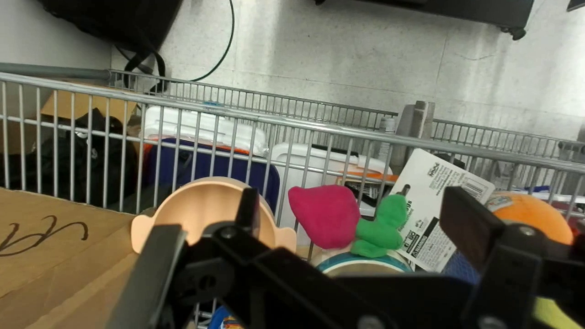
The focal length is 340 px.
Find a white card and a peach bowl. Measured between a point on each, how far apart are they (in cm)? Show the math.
White card: pixel (429, 219), depth ≈ 32.0 cm
Peach bowl: pixel (196, 206), depth ≈ 34.8 cm
Gap across the image ≈ 23.0 cm
Depth gap = 34.8 − 32.0 = 2.8 cm
Total distance = √(gap across the image² + depth gap²) = √(23.0² + 2.8²) = 23.2 cm
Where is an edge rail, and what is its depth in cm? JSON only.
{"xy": [292, 122], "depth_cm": 34.1}
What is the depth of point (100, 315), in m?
0.272
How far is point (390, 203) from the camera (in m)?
0.329
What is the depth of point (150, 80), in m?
1.025
